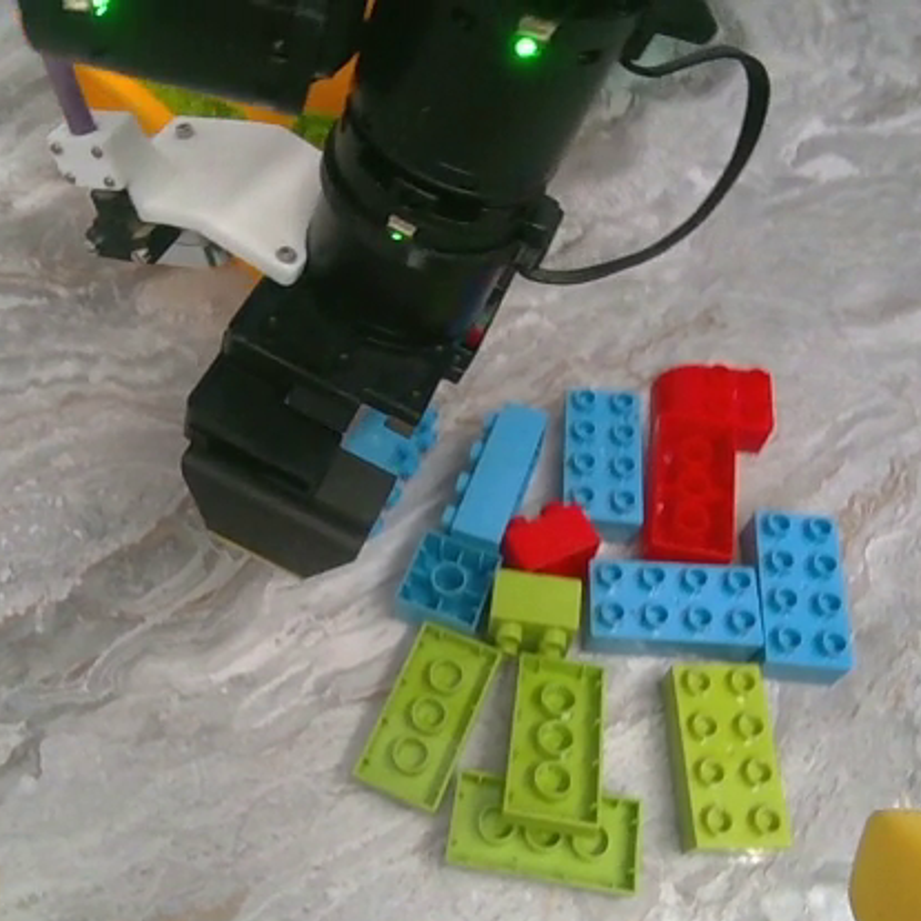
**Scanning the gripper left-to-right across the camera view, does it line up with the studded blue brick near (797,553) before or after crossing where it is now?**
after

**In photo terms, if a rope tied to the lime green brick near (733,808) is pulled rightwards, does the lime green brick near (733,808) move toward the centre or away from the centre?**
away from the centre

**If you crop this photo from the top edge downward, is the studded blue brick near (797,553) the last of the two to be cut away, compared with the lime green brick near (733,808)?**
no

